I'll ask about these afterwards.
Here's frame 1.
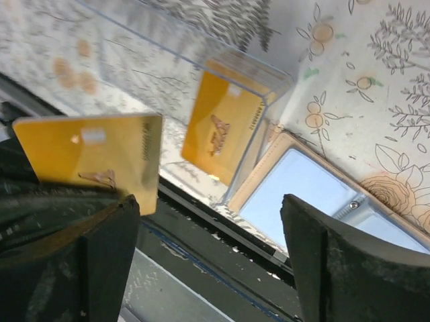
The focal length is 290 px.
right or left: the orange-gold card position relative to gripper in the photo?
left

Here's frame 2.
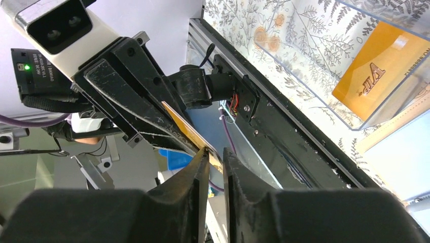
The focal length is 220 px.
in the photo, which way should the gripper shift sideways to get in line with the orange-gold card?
right

